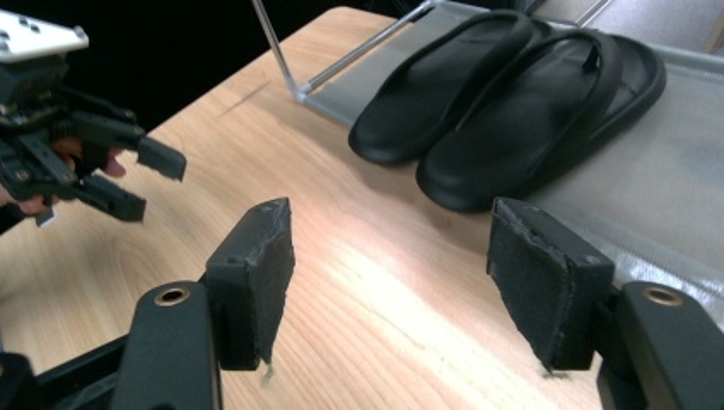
Depth estimate for the spot at (280, 373), please.
=> I'd say 26.9 cm.
Depth estimate for the spot at (325, 139), please.
=> I'd say 41.7 cm.
Depth estimate for the spot at (596, 236), please.
=> I'd say 27.1 cm.
Depth estimate for the spot at (386, 187), please.
=> I'd say 35.3 cm.
Depth estimate for the spot at (340, 158), please.
=> I'd say 39.2 cm.
Depth estimate for the spot at (128, 296), please.
=> I'd say 34.5 cm.
How far does the camera sit from the spot at (349, 101)?
=> It's roughly 44.4 cm from the lens.
